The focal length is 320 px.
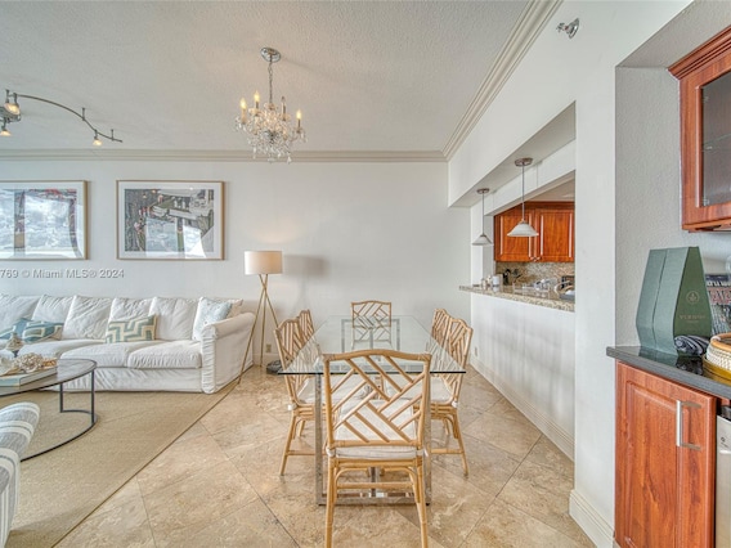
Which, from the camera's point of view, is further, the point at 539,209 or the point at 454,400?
the point at 539,209

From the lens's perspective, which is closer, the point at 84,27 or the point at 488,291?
the point at 84,27

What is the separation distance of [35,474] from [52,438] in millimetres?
492

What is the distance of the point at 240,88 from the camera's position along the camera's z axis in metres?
2.69

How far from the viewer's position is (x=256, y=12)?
6.20 feet

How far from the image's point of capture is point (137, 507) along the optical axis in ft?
5.54

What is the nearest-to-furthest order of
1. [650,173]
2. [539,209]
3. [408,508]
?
[650,173] → [408,508] → [539,209]

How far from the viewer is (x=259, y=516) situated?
161 centimetres

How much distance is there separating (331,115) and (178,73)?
129cm

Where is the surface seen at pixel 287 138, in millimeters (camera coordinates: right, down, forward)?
(-604, -1058, 2472)

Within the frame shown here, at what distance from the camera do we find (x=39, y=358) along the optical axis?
7.75 feet

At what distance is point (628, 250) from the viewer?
4.20 feet

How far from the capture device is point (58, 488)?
1840 mm

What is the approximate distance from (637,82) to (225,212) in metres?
4.13

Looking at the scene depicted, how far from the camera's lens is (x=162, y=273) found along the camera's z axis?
13.8ft

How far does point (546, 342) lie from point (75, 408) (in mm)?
4044

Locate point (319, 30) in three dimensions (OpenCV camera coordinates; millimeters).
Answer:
(-289, -1557, 2021)

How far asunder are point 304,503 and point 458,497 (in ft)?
2.73

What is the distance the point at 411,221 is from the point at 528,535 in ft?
10.9

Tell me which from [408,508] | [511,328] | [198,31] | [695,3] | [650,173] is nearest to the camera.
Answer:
[695,3]

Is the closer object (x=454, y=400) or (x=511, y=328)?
(x=454, y=400)

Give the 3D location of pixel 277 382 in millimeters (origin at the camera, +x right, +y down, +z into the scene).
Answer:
(-975, 1209, 3525)

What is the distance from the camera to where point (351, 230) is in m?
4.18
